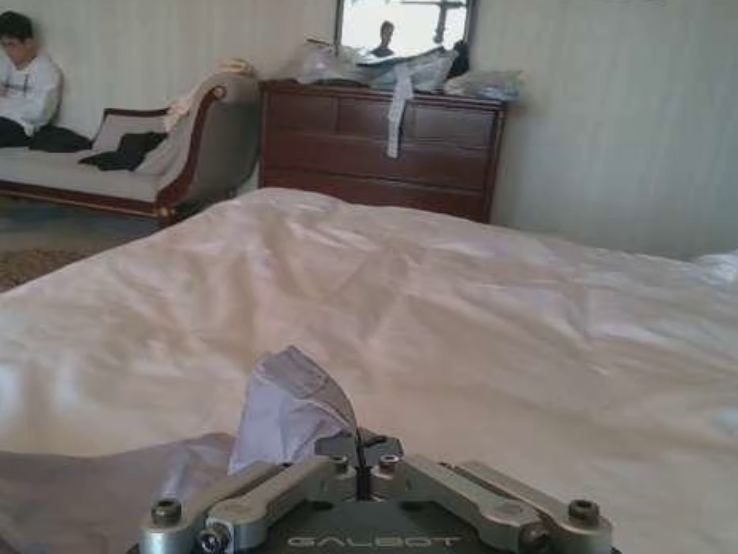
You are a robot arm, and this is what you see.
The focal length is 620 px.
Find the distance between the point at 614,274 and the camera. Use a full sentence.
Answer:
Relative to the camera, the point at 614,274 sits at a depth of 1.24 m.
The point at 697,269: how much farther than the point at 706,435? Use a full sentence.
Answer:
Relative to the point at 706,435, the point at 697,269 is further back by 0.76 m.
Measure how far the point at 706,435 and the point at 673,144 are from each other. Use a full sentence.
Answer:
In the real scene, the point at 706,435 and the point at 673,144 are separated by 2.90 m, point to point.
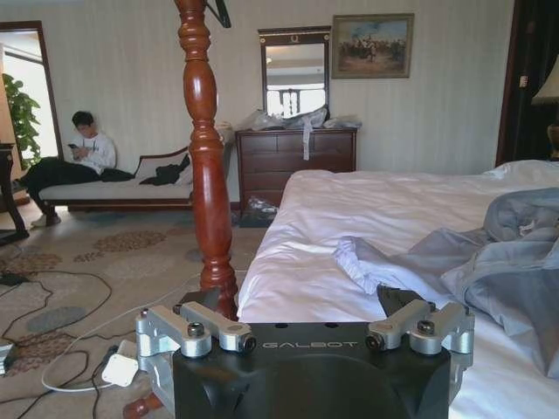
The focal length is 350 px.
Find the distance between the point at 90,88 and the camera. Use a full sentence.
Answer:
Relative to the camera, the point at 90,88 sits at a depth of 3.85 m.
Measure how far the point at 361,167 and the point at 90,88 are from each other. Use a full sentence.
Answer:
In the real scene, the point at 361,167 and the point at 90,88 are separated by 3.17 m, point to point.
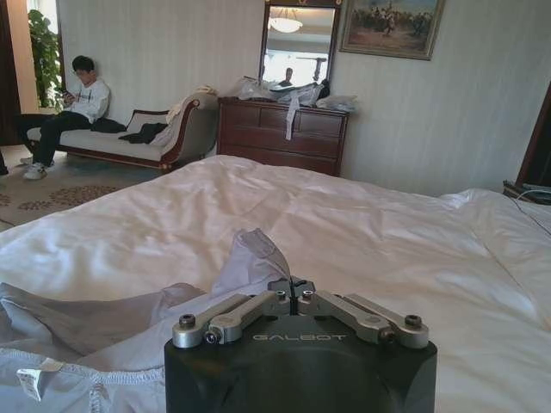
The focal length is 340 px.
Find the distance between the point at 143,205 and the camera. Use a full sentence.
Answer:
Relative to the camera, the point at 143,205 sits at a depth of 0.90 m.
Measure how far the point at 473,146 and the point at 143,205 are from each other. Use a full sentence.
Answer:
In the real scene, the point at 473,146 and the point at 143,205 are separated by 3.13 m, point to point.
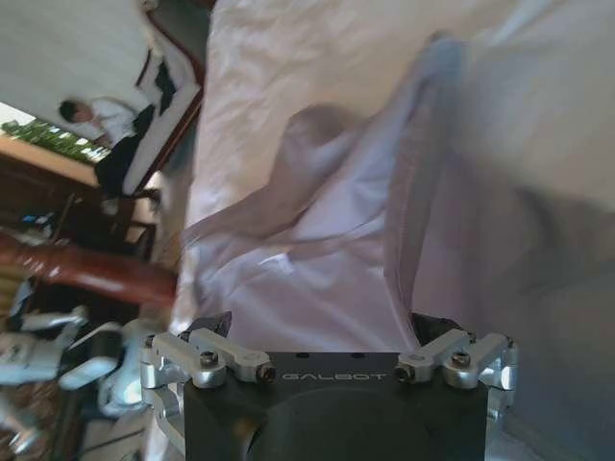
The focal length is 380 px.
Find the distance between the point at 600,173 and the camera. Use a full sentence.
Answer:
Relative to the camera, the point at 600,173 sits at a depth of 0.23 m.
Measure how far the point at 600,173 and the point at 87,234 are from each other. Use a full sentence.
Answer:
In the real scene, the point at 600,173 and the point at 87,234 are separated by 3.86 m, point to point.
